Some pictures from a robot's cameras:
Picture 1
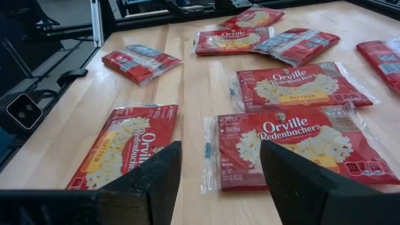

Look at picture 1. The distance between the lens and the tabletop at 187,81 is 359 mm.
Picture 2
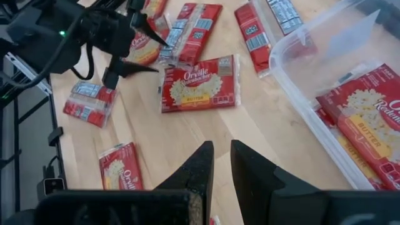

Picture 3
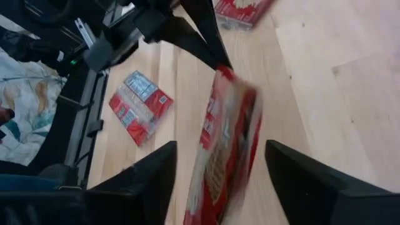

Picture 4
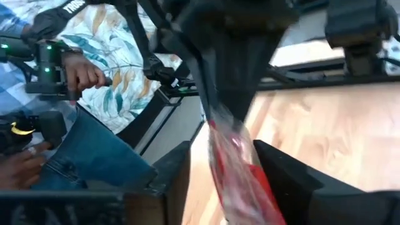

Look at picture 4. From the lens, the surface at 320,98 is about 418 mm away.
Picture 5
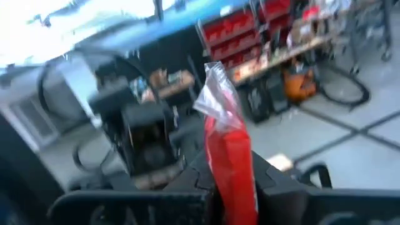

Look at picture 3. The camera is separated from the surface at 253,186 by 239 mm.
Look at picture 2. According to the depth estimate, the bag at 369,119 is 272 mm from the camera.
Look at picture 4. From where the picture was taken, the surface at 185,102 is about 2547 mm away.
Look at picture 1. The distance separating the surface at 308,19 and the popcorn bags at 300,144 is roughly 450 mm.
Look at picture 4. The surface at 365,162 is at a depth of 298 mm.
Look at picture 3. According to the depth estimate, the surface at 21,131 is 1862 mm from the camera.
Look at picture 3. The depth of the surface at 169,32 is 164 mm.
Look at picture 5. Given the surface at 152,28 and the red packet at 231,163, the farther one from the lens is the surface at 152,28.
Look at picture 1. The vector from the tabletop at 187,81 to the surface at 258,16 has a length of 326 mm.
